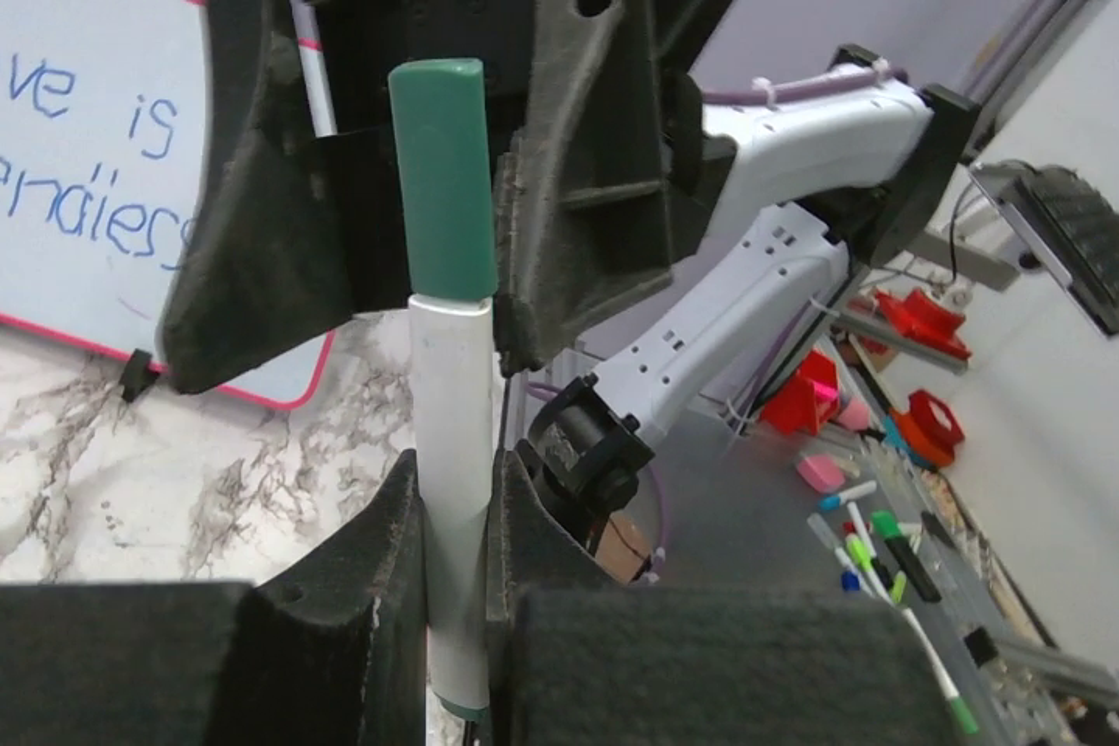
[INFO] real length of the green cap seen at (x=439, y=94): 3.2 cm
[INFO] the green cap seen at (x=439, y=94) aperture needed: 1.2 cm
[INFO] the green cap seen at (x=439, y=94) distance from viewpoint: 8.7 cm
